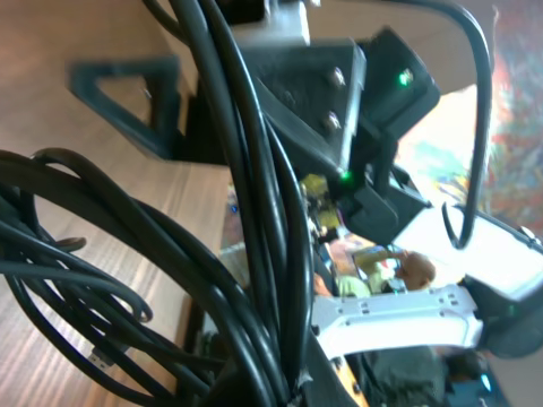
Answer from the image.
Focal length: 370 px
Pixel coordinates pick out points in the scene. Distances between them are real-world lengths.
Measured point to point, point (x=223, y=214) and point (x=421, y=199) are 51.5 centimetres apart.
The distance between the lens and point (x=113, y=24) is 54.4 centimetres.
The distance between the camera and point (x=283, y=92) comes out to 17.5 centimetres.
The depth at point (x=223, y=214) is 77.5 centimetres.
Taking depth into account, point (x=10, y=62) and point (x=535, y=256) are 53.9 centimetres apart.
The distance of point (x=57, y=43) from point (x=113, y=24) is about 16.4 centimetres.
